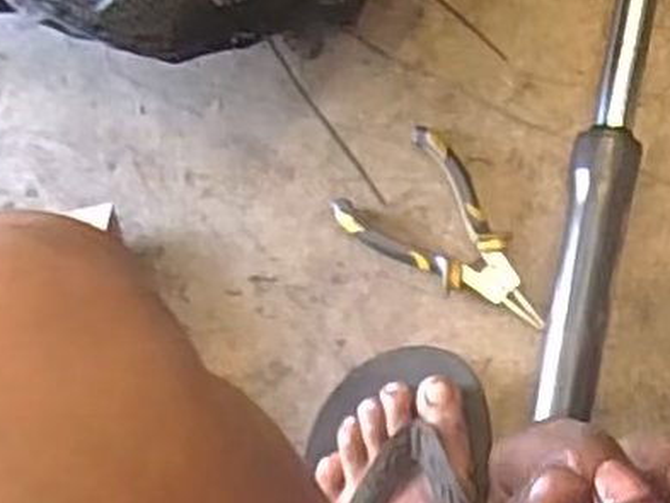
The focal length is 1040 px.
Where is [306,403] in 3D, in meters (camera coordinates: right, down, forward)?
(-0.017, 0.096, 0.659)

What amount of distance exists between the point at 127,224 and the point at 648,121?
0.34 m

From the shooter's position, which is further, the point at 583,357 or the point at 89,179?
the point at 89,179

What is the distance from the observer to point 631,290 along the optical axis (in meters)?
0.63

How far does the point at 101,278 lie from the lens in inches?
8.95

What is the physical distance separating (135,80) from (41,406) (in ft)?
1.75

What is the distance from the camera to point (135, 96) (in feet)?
2.35

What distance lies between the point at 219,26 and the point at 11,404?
1.185ft

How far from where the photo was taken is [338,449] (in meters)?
0.62

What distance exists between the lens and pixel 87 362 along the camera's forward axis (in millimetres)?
218

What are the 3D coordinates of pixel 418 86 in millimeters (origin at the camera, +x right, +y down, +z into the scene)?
(56, -108, 687)

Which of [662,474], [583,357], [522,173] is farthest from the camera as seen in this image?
[522,173]

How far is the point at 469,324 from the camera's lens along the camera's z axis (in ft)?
2.12

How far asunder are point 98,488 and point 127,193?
507 mm

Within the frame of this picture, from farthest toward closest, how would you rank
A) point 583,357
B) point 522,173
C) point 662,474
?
point 522,173
point 583,357
point 662,474

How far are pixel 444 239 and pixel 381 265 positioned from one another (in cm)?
4.3

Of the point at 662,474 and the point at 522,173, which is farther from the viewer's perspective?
the point at 522,173

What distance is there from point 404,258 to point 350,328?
56mm

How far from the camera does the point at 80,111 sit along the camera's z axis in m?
0.72

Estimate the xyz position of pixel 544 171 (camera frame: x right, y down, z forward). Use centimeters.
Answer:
(13.5, -5.1, 66.0)

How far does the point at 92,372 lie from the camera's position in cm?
21.8

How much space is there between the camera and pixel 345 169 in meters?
0.68
